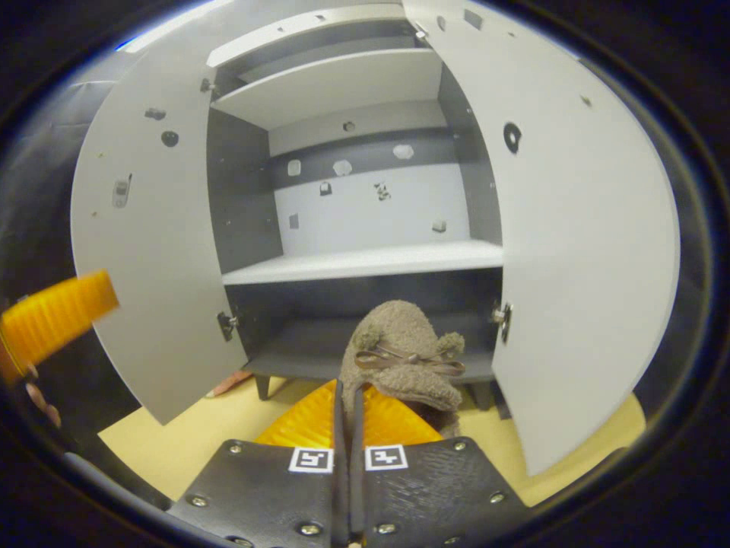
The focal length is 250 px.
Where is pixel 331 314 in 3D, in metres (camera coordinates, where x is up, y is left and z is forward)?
(-0.127, 0.090, 0.659)

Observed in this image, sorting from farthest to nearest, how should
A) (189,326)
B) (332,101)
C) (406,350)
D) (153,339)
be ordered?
(332,101), (189,326), (153,339), (406,350)

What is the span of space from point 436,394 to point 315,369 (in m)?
0.333

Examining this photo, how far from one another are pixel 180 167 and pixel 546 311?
0.558 metres

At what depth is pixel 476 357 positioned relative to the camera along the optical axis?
1.260 feet

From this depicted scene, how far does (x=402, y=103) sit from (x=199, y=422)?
1016 mm

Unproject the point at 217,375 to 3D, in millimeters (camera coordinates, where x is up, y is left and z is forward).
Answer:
(-204, 257, 340)

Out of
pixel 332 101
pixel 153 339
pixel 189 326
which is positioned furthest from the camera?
pixel 332 101

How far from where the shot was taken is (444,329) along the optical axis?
504 millimetres

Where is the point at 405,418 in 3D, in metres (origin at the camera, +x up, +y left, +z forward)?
(-0.077, -0.021, 0.096)

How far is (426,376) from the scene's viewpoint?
0.429 feet

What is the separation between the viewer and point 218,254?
0.403 metres

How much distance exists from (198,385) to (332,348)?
27.7 centimetres

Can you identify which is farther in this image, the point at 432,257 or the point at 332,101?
the point at 332,101

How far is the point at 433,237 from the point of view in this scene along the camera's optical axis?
1.968ft

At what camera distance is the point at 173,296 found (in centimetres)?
28.4

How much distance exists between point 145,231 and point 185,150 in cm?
19.2

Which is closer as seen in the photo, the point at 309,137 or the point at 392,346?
the point at 392,346

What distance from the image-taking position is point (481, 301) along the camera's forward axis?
19.54 inches

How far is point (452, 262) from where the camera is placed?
12.37 inches

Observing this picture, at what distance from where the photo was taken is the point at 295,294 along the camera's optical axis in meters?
0.661

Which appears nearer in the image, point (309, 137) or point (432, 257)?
point (432, 257)

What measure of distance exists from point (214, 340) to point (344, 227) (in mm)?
441
